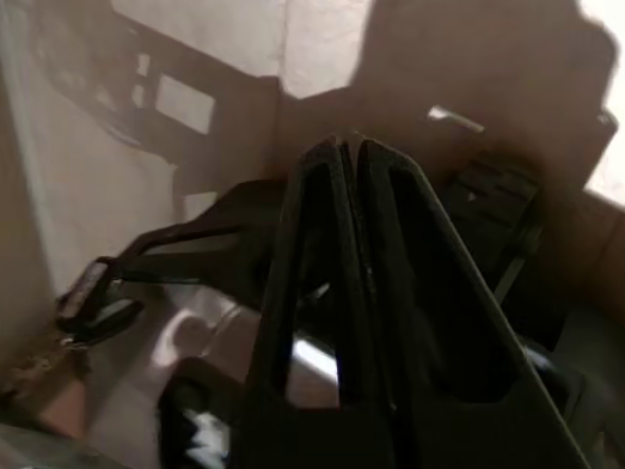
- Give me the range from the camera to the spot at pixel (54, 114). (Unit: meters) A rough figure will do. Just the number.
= 0.92
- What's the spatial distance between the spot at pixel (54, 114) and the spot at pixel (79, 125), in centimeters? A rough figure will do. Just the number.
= 4
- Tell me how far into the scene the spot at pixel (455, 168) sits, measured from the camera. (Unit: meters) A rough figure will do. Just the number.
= 0.64
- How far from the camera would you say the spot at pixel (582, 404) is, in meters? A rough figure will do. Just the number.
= 0.44
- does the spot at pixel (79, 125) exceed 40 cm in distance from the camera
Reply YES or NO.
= YES
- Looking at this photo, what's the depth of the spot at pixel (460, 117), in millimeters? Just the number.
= 606
